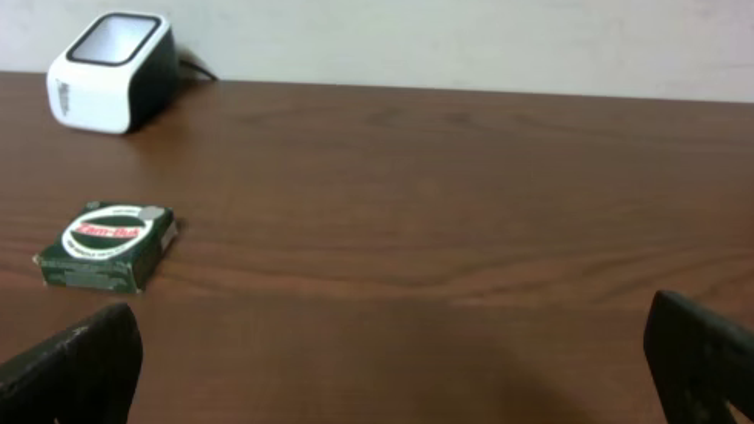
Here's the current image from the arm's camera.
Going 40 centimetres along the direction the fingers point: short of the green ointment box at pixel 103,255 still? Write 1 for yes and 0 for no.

0

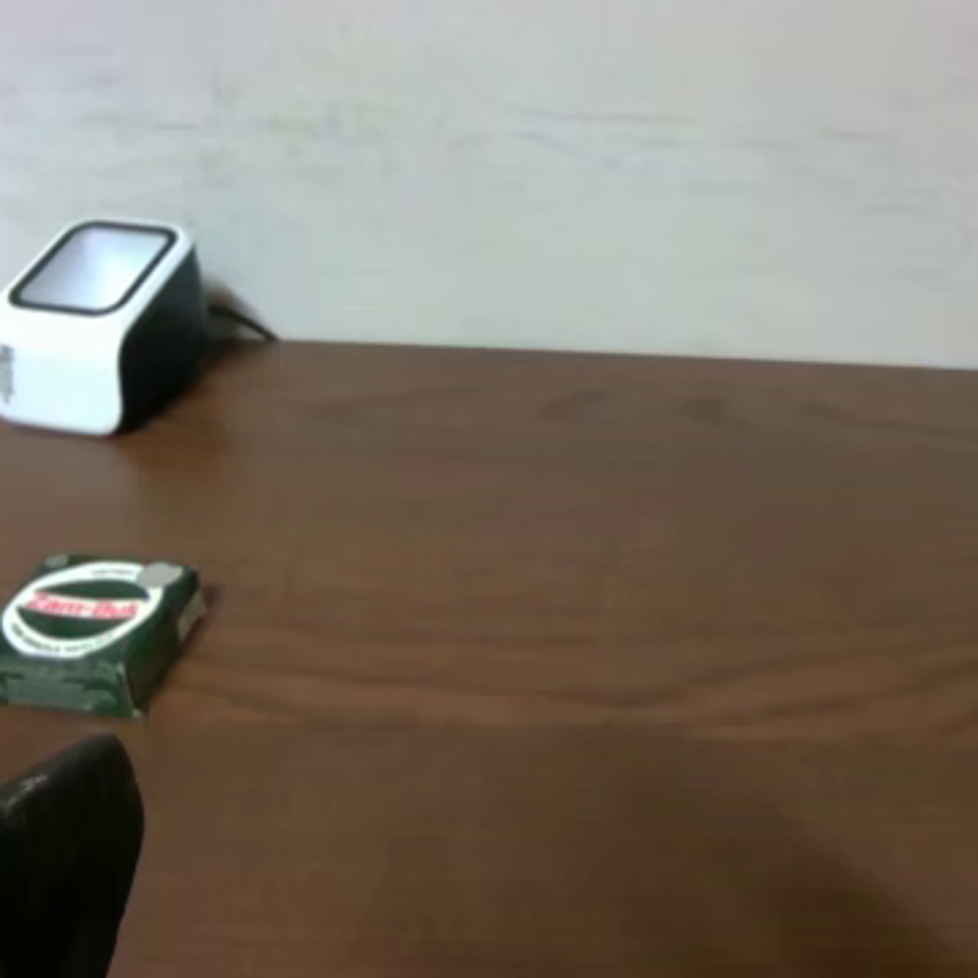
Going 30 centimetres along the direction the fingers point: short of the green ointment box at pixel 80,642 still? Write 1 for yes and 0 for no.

0

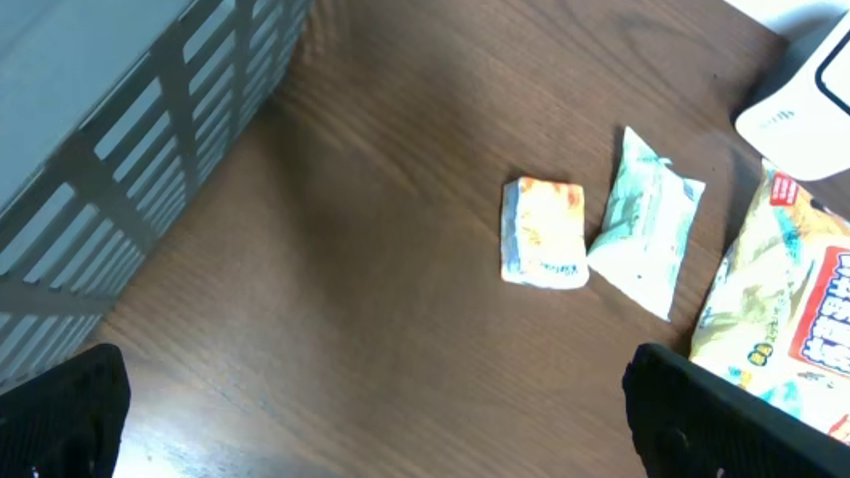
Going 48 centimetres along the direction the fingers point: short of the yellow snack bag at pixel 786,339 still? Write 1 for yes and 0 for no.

0

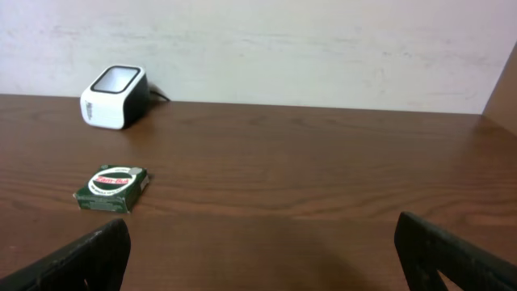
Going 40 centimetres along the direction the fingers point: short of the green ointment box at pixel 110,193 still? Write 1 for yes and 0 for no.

0

